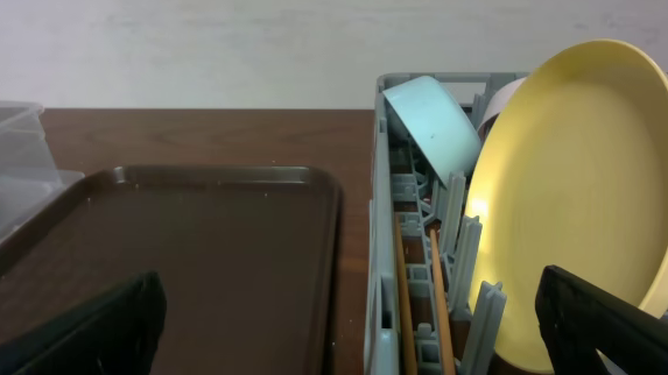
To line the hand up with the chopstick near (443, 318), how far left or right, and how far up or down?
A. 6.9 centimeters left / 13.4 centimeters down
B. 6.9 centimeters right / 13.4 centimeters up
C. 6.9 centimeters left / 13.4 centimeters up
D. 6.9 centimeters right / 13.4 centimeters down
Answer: D.
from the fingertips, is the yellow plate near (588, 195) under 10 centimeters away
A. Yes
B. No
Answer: B.
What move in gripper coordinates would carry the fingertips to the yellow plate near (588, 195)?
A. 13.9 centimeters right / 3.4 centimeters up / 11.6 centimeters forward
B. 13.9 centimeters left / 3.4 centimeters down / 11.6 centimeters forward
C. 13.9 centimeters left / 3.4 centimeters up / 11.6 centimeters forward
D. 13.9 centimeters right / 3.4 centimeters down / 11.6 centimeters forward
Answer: D.
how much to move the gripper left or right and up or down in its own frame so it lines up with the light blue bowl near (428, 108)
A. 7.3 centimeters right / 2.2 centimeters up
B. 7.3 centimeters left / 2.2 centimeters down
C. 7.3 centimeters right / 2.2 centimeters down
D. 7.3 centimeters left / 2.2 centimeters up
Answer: C.
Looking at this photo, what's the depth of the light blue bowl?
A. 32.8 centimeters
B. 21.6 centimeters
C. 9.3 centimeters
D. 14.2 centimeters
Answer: A.
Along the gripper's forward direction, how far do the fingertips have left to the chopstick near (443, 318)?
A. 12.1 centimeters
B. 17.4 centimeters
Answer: A.
